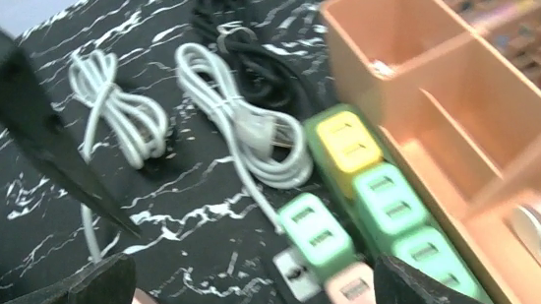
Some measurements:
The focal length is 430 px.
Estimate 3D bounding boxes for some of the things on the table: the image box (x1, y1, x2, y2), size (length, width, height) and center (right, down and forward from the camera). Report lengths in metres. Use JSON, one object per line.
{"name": "coiled white cable", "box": [175, 43, 313, 233], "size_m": [0.191, 0.058, 0.046], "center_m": [-0.027, -0.030, 0.360]}

